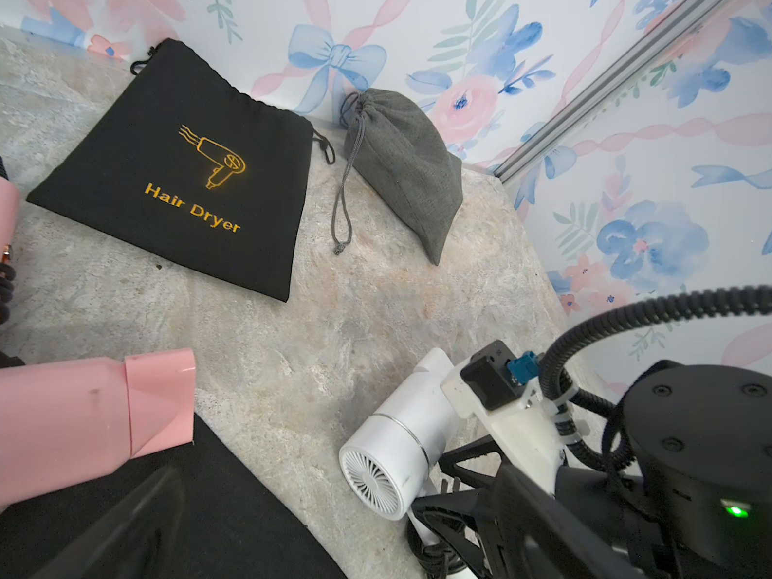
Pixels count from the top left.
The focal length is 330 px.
**Question:** Does the bulging grey drawstring pouch lie left or right of the jaws?
**Answer:** right

**Question:** How much farther forward along the approach axis is the pink hair dryer than the fingertips? Answer in inches. A rough figure will do.
**Answer:** 2

**Question:** Horizontal alignment with the pink hair dryer requires moving which way, left or right?
**Answer:** left

**Question:** Tool tip moves 22 inches along its heading. Still short of the bulging grey drawstring pouch afterwards?
**Answer:** No

